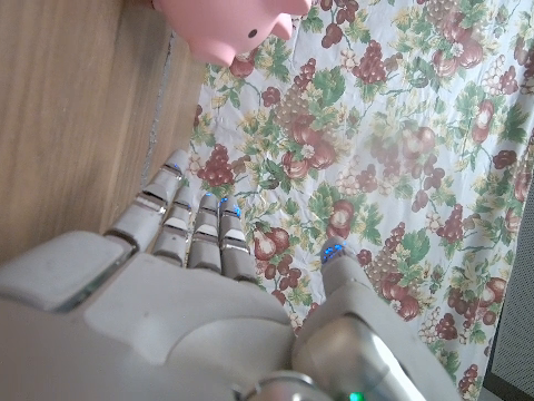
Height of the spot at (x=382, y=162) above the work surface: 449 mm.
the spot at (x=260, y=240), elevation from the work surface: 203 mm.
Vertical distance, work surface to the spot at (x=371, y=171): 426 mm.
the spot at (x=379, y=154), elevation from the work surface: 437 mm.
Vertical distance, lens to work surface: 96 mm.
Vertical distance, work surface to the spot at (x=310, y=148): 270 mm.
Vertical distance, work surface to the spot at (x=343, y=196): 374 mm.
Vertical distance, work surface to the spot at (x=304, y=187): 278 mm.
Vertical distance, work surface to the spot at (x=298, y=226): 286 mm.
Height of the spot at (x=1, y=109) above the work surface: 0 mm.
